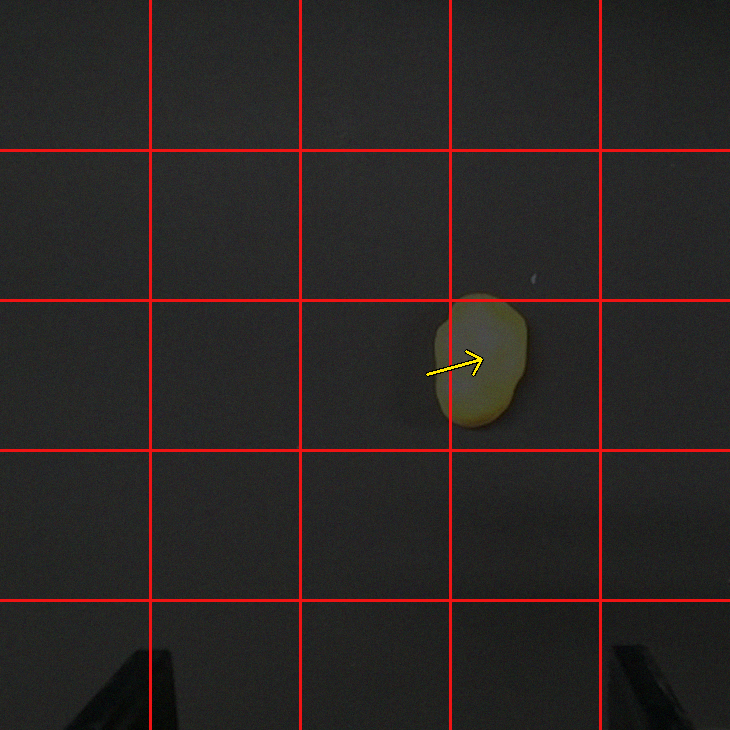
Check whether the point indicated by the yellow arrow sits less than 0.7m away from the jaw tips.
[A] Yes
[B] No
[A]

